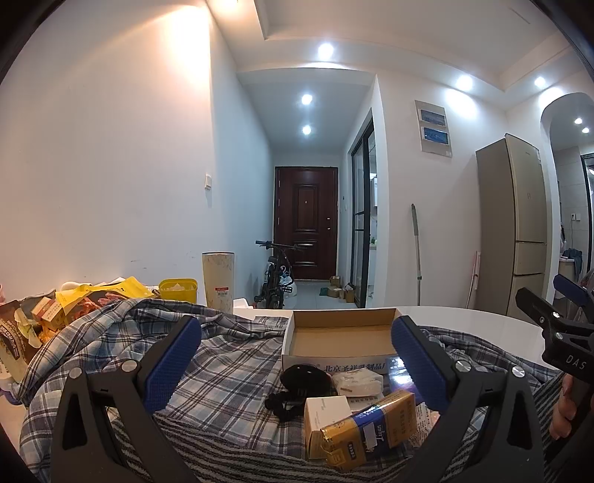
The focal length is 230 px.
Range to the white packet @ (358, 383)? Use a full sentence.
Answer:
From the lens, the white packet @ (358, 383) is about 9.0 inches away.
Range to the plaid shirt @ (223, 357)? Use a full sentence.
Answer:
From the lens, the plaid shirt @ (223, 357) is about 13.3 inches away.
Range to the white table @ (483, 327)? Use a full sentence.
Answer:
From the lens, the white table @ (483, 327) is about 16.4 inches away.
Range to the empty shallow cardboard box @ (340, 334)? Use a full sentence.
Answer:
From the lens, the empty shallow cardboard box @ (340, 334) is about 17.5 inches away.
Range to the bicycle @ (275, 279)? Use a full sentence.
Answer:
From the lens, the bicycle @ (275, 279) is about 102.6 inches away.
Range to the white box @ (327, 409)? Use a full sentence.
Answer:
From the lens, the white box @ (327, 409) is about 7.1 inches away.
